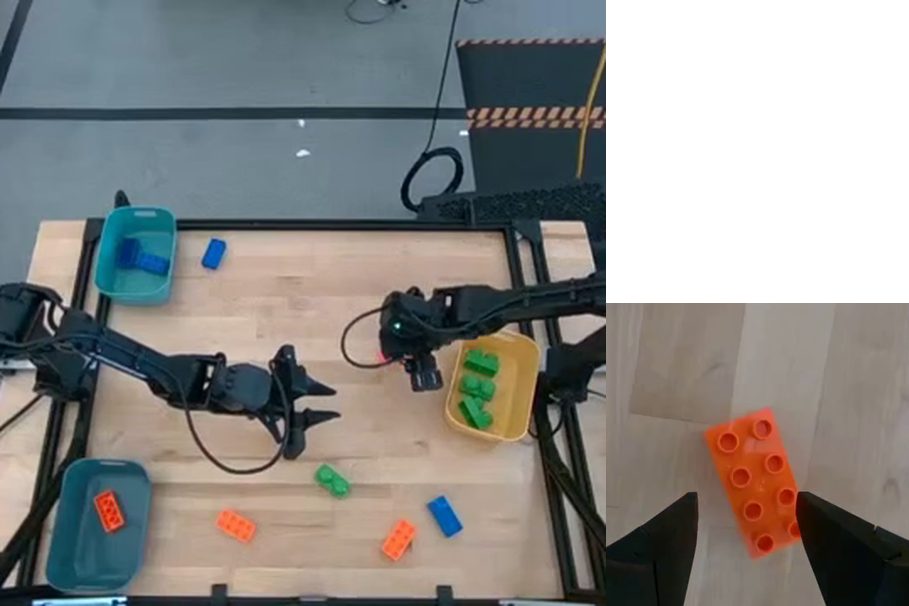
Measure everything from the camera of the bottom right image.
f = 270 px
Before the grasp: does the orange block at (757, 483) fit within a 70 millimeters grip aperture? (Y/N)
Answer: Y.
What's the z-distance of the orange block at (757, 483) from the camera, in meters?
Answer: 0.124
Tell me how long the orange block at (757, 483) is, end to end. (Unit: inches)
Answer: 2.5
